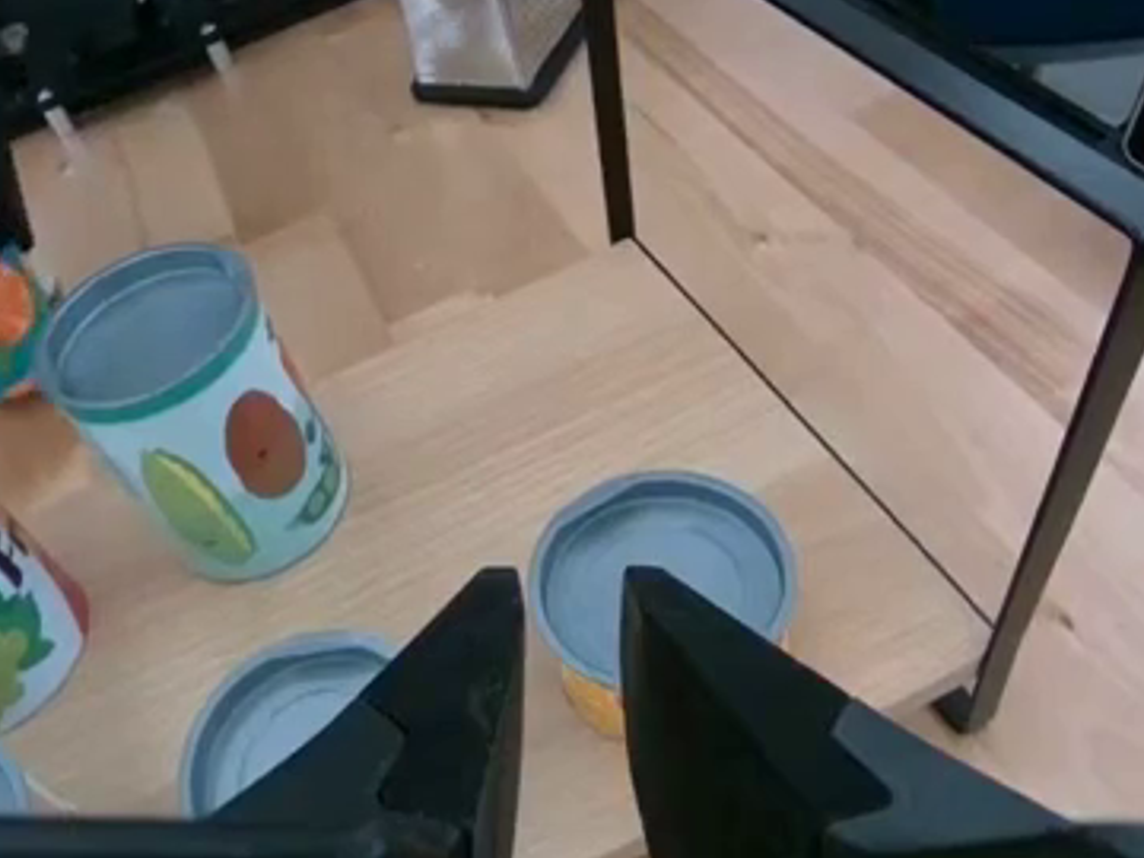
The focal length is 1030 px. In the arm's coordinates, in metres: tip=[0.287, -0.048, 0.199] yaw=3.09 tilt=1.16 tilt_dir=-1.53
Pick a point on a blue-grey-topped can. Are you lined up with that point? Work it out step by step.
Blue-grey-topped can: at (166, 373)
Going straight down, the gripper lands: below the picture
Gap right in the picture ≈ -0.109 m
Gap up in the picture ≈ 0.143 m
Picture right, in the arm's axes = (cos(yaw), sin(yaw)) = (cos(3.09), sin(3.09)) = (-0.999, 0.052)
Picture up, in the arm's axes = (-sin(yaw), cos(yaw)) = (-0.052, -0.999)
Move = gap right × picture right + gap up × picture up = -0.109 × (-0.999, 0.052) + 0.143 × (-0.052, -0.999) = (0.101, -0.149) m
Goal = tip + move = (0.287, -0.048) + (0.101, -0.149) = (0.388, -0.197) m
Length of the move = √(0.101² + (-0.149)²) = 0.180 m
Lined up (within 0.02 m)? 0.180 ≥ 0.02, so no
